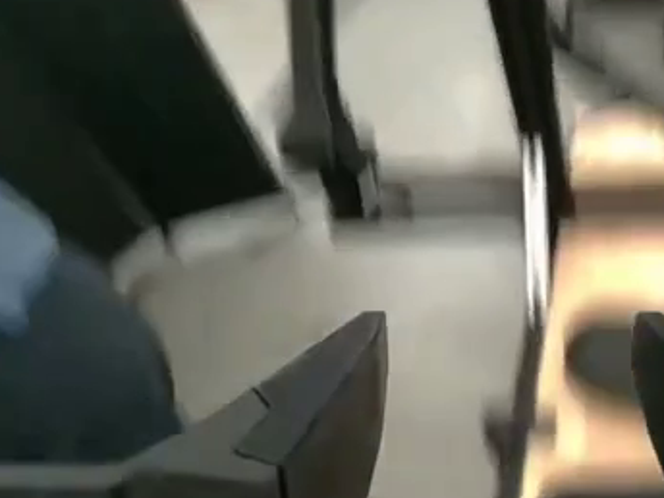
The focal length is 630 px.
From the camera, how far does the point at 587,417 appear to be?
1.514 ft

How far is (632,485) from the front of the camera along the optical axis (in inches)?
15.76

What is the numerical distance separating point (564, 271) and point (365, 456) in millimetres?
517

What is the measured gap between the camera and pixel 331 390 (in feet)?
0.247

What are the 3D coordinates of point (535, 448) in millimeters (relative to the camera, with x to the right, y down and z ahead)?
(155, 153, 459)

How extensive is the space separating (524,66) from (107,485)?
53.6cm

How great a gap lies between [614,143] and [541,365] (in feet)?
0.888

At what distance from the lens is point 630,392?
1.474ft

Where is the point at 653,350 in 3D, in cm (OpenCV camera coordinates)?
(4.9, 1.6, 8.9)

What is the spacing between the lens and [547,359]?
508 mm

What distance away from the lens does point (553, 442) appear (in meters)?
0.459

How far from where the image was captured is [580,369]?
476 mm

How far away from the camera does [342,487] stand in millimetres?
80

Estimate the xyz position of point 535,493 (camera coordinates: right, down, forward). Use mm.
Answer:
(145, 175, 430)

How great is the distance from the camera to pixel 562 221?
0.597m
